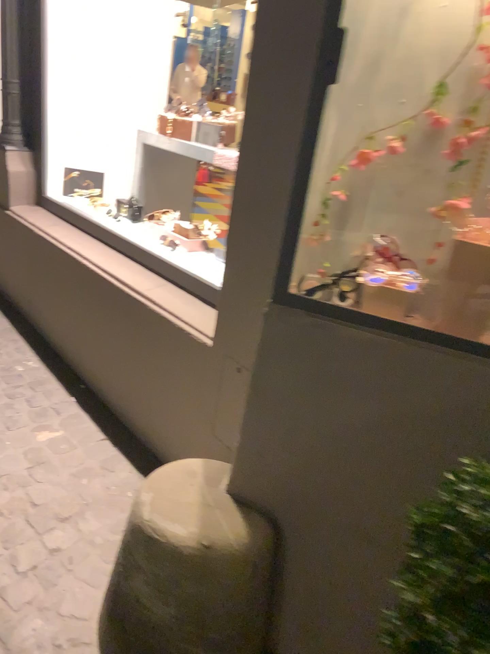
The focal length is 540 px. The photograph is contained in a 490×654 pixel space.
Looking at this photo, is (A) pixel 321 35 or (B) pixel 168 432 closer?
(A) pixel 321 35

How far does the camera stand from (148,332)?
1953 millimetres

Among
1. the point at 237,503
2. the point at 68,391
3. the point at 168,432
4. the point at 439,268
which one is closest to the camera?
the point at 439,268

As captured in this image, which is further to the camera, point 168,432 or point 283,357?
point 168,432

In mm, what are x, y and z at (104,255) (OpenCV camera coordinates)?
(-599, -276, 2322)

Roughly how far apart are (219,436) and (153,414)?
389 millimetres

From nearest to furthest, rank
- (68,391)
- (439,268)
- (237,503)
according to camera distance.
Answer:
(439,268)
(237,503)
(68,391)

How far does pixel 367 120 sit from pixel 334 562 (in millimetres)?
1013

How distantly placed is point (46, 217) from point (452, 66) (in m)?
2.15

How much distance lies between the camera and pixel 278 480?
129cm

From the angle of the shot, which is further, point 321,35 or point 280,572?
point 280,572

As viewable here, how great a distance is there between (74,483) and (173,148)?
1603 millimetres

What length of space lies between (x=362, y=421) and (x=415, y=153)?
581mm

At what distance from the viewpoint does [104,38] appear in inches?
110

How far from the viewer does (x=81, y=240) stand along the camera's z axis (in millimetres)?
2465

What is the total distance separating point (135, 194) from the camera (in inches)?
119

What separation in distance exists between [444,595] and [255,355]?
632mm

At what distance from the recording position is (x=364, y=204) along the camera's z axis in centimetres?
120

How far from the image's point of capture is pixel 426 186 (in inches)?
45.3

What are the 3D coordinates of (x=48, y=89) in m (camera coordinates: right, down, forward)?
(-0.97, -1.14, 2.69)

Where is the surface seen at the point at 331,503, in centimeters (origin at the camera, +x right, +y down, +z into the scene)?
(20, 43, 126)

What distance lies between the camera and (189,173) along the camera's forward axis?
9.30 feet

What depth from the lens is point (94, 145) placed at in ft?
9.70
